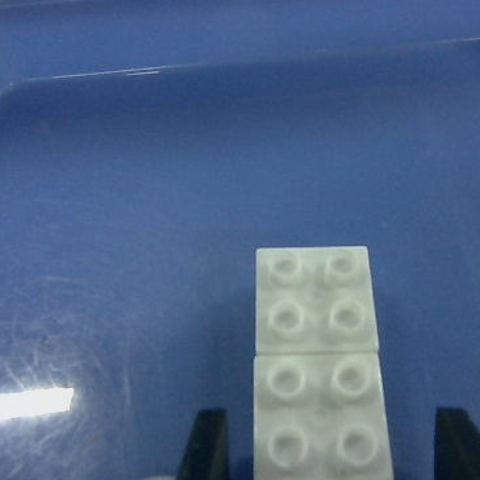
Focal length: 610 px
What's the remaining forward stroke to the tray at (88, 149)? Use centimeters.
The tray at (88, 149): 7.2 cm.
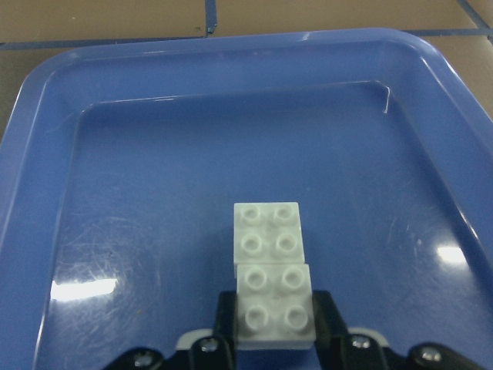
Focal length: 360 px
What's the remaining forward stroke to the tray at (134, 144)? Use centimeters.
The tray at (134, 144): 7.3 cm.
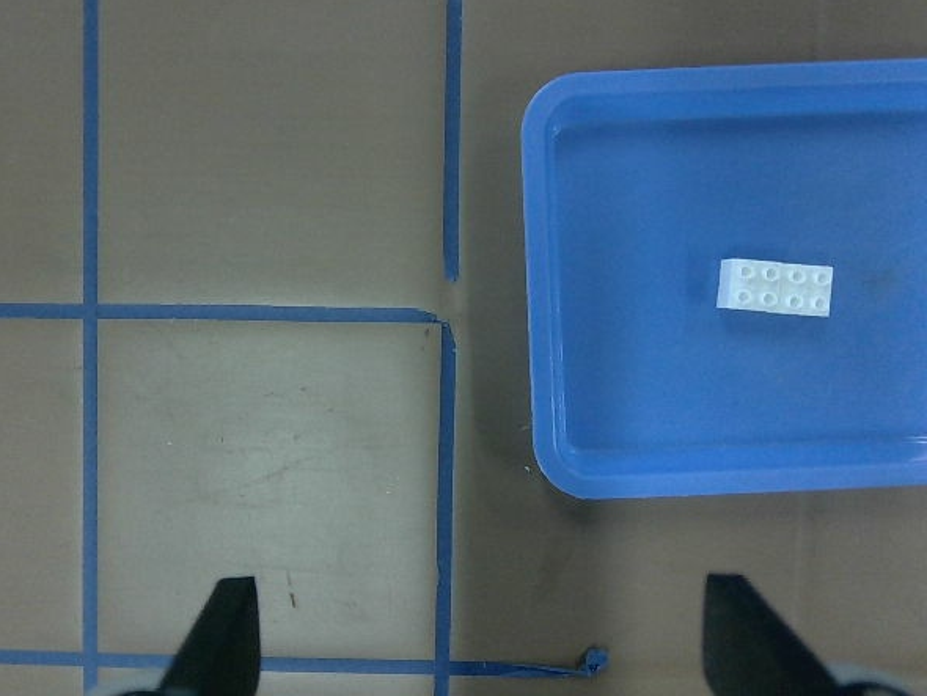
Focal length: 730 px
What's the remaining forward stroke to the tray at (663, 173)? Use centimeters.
The tray at (663, 173): 33.5 cm.
